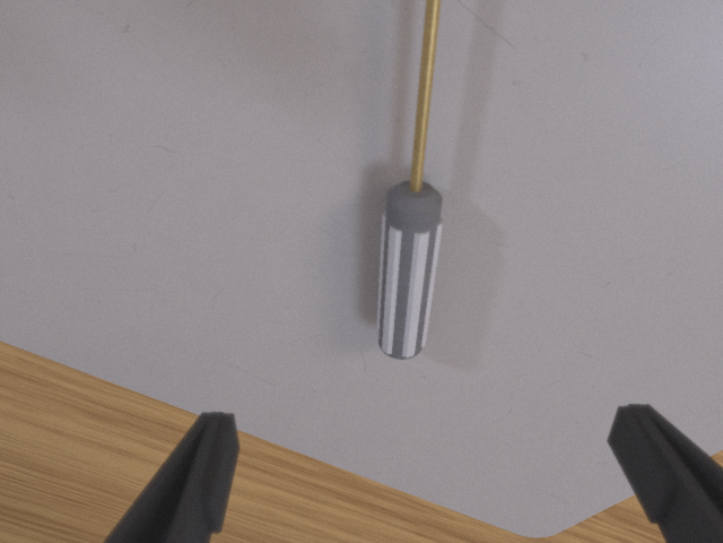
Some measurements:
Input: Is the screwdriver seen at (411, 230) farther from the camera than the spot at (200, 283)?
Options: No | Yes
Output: No
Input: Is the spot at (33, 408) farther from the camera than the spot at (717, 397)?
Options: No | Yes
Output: Yes
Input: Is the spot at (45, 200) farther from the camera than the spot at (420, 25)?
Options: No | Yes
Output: Yes
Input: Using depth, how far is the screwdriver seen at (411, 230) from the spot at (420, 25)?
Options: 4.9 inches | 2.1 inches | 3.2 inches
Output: 2.1 inches
